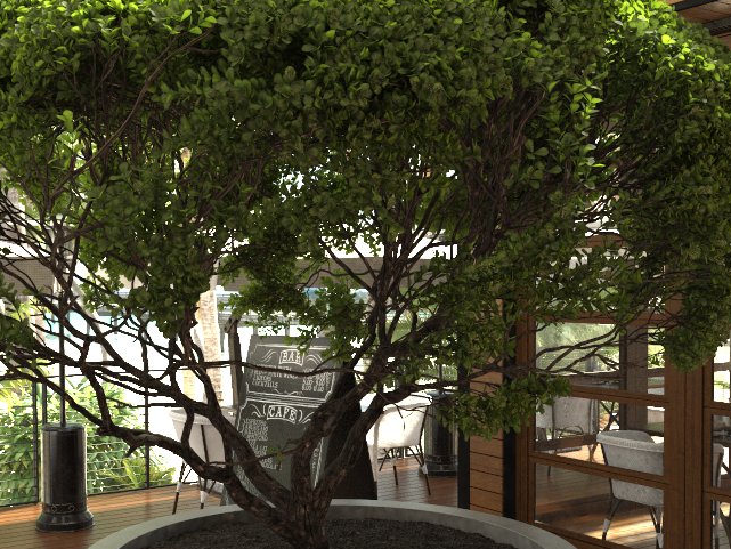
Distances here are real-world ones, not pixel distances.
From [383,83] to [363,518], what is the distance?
2.40 meters

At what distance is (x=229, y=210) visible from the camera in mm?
1801

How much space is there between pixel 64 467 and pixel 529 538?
4.31 meters

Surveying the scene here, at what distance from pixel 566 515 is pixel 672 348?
12.6ft

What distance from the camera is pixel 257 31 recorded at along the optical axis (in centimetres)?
184

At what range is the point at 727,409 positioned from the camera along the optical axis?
5.32 meters

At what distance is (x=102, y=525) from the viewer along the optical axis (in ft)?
22.9

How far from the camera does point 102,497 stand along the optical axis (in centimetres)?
790

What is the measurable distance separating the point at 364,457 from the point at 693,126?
4.02 meters

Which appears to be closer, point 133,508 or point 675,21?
point 675,21

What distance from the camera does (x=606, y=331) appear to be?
5993 millimetres

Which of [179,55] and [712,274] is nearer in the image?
[179,55]

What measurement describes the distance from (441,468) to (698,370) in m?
3.67

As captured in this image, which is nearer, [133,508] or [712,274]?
[712,274]

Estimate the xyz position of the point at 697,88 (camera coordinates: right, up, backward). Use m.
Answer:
(0.69, 0.39, -2.18)

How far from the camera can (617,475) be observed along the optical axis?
590cm

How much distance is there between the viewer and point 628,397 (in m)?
5.85

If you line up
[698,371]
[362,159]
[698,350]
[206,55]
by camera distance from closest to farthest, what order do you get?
[362,159] < [206,55] < [698,350] < [698,371]

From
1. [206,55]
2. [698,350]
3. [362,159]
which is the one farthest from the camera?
[698,350]

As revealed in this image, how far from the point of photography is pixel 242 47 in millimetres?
1836

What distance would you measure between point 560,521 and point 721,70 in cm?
449

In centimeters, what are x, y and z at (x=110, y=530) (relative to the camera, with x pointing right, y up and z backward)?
(-177, -177, -685)

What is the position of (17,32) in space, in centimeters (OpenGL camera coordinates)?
(-70, 49, -202)
